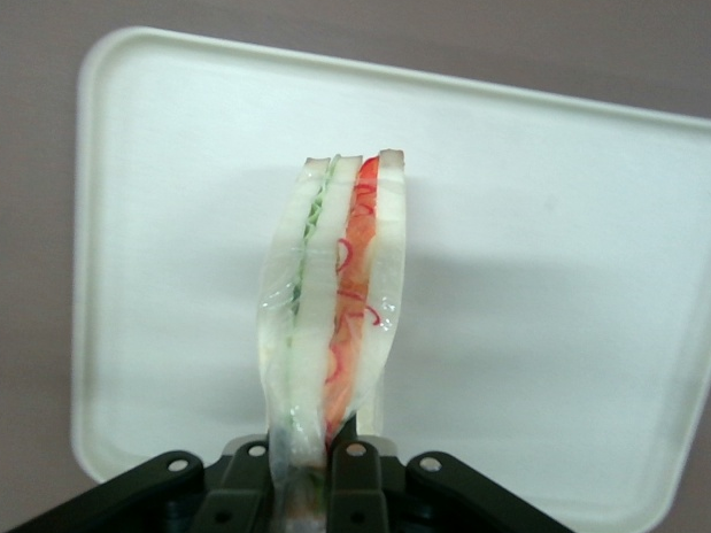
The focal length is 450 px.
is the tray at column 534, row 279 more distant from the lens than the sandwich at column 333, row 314 Yes
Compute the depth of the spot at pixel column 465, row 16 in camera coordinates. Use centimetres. About 23.9 centimetres from the camera.
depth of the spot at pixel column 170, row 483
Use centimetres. Its depth is about 10.2 centimetres.
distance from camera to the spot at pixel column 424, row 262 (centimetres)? Its depth is about 26.1 centimetres.
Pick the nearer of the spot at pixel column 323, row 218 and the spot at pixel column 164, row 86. The spot at pixel column 323, row 218 is the nearer one.
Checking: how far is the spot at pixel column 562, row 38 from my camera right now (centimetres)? About 24.2 centimetres.
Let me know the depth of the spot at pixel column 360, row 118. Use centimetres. About 24.5 centimetres from the camera.
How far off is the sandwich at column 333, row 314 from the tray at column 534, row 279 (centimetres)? roughly 17.6 centimetres
